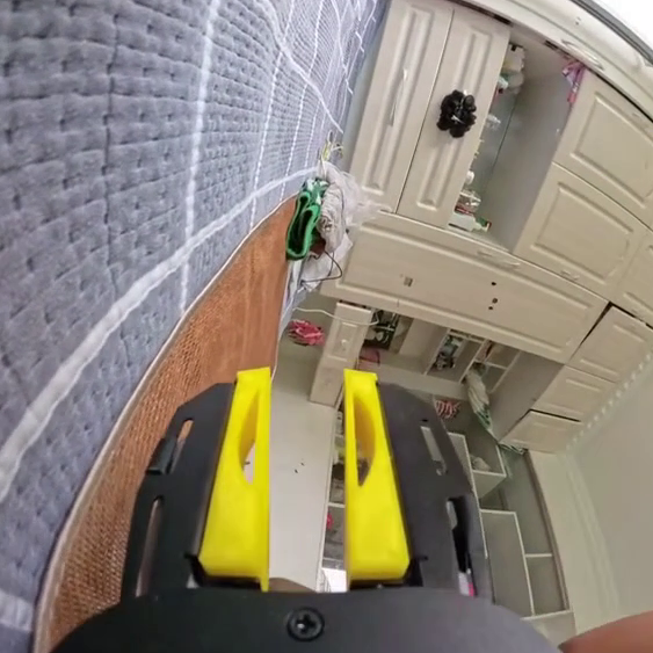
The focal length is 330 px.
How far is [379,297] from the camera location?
7.763 ft

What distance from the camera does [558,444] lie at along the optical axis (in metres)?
3.21

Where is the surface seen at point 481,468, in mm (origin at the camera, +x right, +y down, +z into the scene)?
(1863, 1602, 3353)

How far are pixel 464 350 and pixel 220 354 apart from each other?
11.445 ft

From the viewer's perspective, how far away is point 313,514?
222.5cm

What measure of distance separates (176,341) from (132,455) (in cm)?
10.9

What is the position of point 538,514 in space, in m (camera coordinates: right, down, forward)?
(2.452, 2.009, 2.822)

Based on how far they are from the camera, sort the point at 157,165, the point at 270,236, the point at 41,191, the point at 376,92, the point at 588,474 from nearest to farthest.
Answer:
the point at 41,191 < the point at 157,165 < the point at 270,236 < the point at 376,92 < the point at 588,474

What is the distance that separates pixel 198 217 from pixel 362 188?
1885mm

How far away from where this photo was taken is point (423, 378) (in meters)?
3.61

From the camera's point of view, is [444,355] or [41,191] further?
[444,355]

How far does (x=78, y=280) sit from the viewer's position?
125 millimetres

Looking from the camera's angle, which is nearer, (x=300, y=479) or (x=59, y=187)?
(x=59, y=187)

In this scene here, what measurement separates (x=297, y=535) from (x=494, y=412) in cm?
268.4

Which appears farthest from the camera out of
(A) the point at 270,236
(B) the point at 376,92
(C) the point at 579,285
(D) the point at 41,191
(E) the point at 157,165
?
(C) the point at 579,285

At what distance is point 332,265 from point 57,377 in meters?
1.80

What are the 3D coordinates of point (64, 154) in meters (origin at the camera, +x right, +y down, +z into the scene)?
(-0.103, -0.074, 0.096)

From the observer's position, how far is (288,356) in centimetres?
342.8

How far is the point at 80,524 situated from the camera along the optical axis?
129 millimetres

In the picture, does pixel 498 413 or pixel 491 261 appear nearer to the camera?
pixel 491 261

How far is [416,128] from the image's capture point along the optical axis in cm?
173.2

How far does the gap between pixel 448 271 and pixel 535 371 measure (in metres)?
1.70

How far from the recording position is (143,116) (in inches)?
5.51
